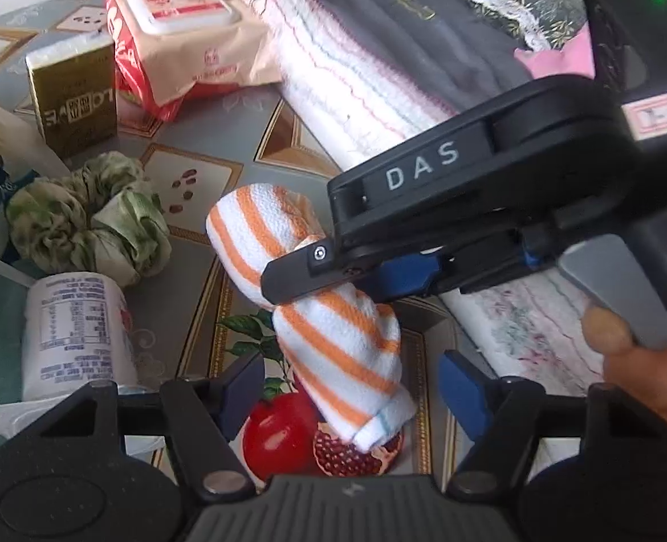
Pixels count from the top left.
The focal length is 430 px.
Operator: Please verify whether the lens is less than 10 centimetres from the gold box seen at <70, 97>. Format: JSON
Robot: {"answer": false}
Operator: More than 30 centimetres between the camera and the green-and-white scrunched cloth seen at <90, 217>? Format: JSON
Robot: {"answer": false}
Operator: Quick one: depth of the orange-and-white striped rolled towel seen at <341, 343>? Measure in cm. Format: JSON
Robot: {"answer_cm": 16.5}
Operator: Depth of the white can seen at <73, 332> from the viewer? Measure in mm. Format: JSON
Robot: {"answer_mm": 131}
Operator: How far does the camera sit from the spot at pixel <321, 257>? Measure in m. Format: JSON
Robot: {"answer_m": 0.152}
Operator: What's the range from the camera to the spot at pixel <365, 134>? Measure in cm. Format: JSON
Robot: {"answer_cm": 25.0}
